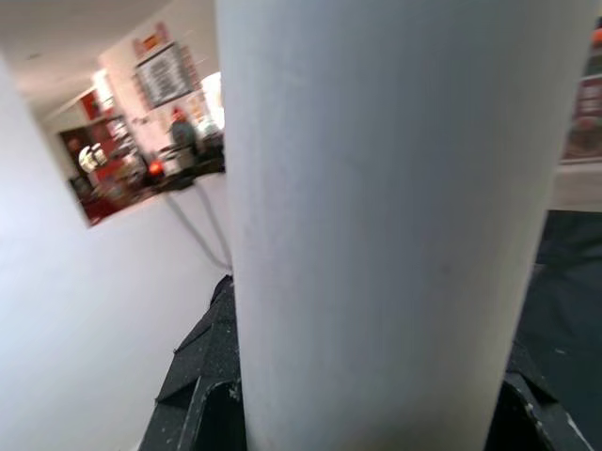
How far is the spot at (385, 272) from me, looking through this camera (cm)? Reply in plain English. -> About 4.8 centimetres from the camera.
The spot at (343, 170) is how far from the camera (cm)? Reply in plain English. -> 4.4 centimetres from the camera.
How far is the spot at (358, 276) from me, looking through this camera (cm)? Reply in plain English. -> It's roughly 4.8 centimetres from the lens.
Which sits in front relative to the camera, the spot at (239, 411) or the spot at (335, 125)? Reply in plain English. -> The spot at (335, 125) is in front.
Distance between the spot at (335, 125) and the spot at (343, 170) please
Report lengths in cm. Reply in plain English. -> Roughly 0.5 centimetres in a straight line.
